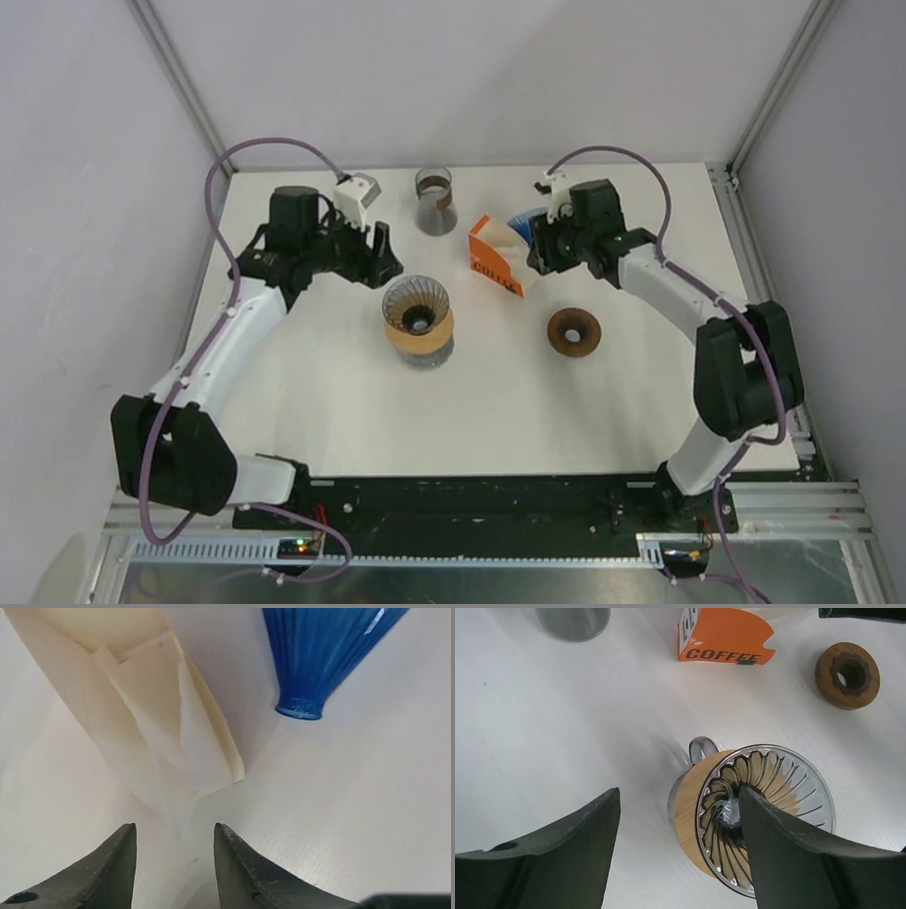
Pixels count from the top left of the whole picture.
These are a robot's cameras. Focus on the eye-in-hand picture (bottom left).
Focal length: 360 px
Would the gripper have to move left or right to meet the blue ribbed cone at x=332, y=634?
right
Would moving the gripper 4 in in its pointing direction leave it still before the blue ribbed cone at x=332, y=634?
yes
